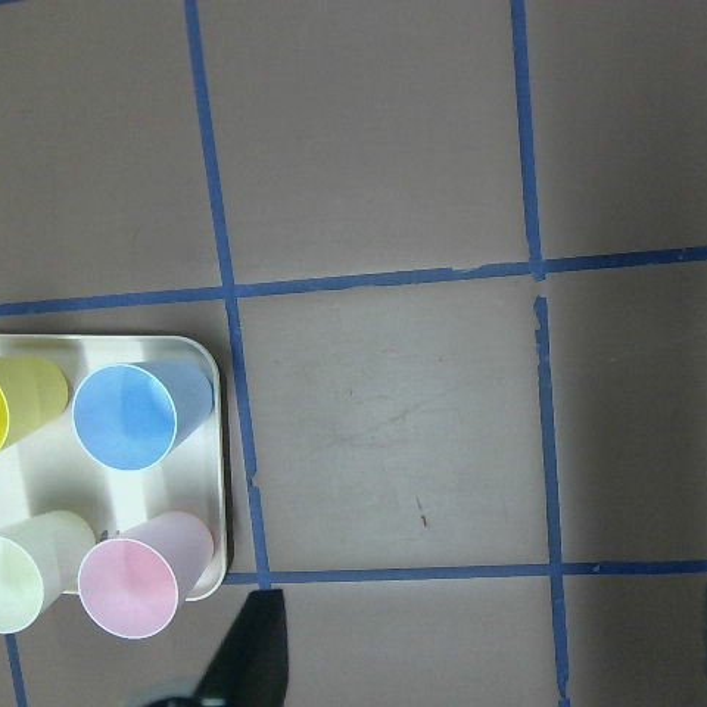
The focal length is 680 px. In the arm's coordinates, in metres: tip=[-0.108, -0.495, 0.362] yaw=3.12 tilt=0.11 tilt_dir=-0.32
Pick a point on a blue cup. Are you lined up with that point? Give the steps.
Blue cup: pixel (134, 411)
Going straight down, the gripper lands at: (508, 391)
Error right in the image ~ -0.286 m
Error up in the image ~ -0.009 m
Image right, in the arm's axes = (cos(yaw), sin(yaw)) = (cos(3.12), sin(3.12)) = (-1.000, 0.022)
Image up, in the arm's axes = (-sin(yaw), cos(yaw)) = (-0.022, -1.000)
Move = error right * image right + error up * image up = -0.286 * (-1.000, 0.022) + (-0.009) * (-0.022, -1.000) = (0.286, 0.003) m
Target = tip + move = (-0.108, -0.495) + (0.286, 0.003) = (0.178, -0.492) m
Distance to move = sqrt(0.286**2 + 0.003**2) = 0.286 m
Lined up (within 0.02 m)? 0.286 >= 0.02, so no
